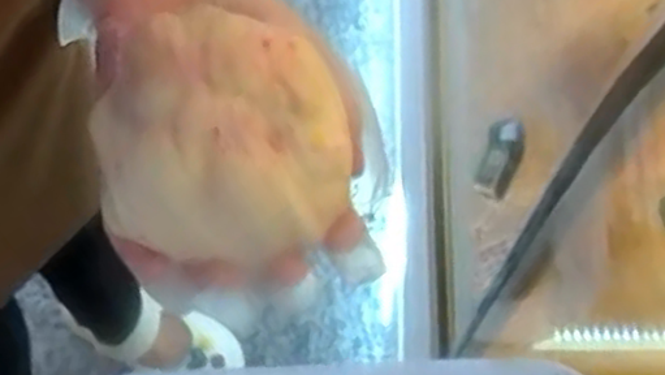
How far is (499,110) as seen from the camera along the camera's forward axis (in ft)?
2.43

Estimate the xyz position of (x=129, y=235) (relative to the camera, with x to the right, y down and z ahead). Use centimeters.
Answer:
(-7.2, 1.7, 32.0)

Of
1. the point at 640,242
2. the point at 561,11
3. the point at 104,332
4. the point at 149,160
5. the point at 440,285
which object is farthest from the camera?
the point at 104,332

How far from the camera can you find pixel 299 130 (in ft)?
1.05

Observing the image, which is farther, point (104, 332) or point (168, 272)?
point (104, 332)

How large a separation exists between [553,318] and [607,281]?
0.168 feet

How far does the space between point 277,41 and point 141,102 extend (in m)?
0.05

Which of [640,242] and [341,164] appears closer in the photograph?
[341,164]

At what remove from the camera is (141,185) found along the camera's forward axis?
12.10 inches

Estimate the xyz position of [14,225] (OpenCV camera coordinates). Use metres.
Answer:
(-0.229, 0.028, 0.652)

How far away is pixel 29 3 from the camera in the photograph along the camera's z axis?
1.941ft

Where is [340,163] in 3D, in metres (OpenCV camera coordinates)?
(0.003, -0.009, 0.329)

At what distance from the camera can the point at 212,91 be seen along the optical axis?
310 millimetres

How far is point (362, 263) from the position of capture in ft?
1.05

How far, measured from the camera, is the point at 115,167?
312 millimetres

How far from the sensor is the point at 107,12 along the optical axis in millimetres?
352

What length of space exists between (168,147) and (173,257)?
0.137ft

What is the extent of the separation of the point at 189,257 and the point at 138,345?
0.95 meters

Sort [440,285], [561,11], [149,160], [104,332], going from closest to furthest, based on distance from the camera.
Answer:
1. [149,160]
2. [440,285]
3. [561,11]
4. [104,332]

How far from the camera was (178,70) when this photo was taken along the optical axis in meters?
0.31

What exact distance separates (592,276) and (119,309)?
2.280ft

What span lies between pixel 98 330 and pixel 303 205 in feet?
2.85

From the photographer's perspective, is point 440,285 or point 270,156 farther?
point 440,285
